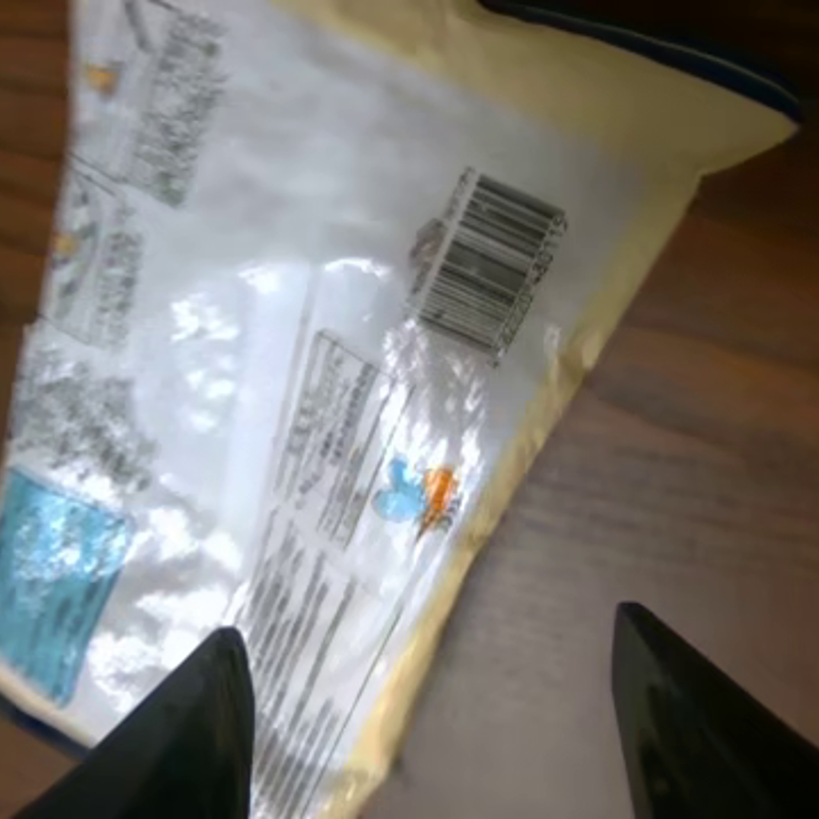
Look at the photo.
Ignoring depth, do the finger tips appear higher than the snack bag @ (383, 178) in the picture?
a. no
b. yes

a

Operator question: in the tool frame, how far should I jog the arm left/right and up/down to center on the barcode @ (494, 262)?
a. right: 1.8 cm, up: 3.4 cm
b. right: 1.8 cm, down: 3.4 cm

a

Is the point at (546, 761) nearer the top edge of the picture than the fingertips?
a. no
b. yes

a

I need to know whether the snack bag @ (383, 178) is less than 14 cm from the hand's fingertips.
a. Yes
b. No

a

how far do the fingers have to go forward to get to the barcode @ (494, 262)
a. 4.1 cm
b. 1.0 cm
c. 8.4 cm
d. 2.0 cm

c

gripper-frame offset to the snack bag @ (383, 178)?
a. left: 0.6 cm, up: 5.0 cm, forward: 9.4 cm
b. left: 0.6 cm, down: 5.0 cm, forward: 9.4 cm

a

